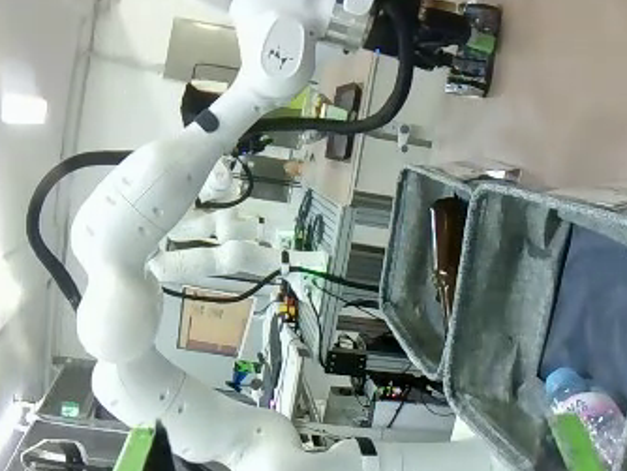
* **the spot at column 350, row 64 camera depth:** 8.5 ft
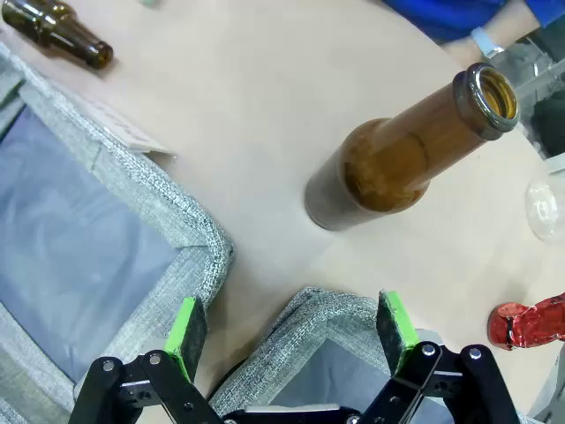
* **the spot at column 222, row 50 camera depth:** 0.9 ft
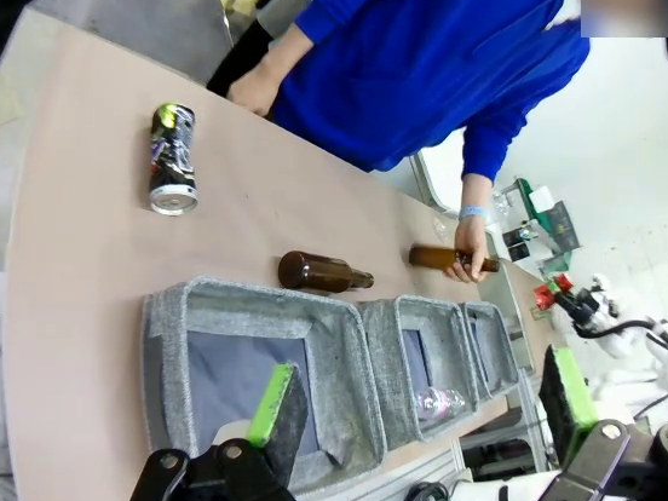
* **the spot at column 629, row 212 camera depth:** 10.1 ft
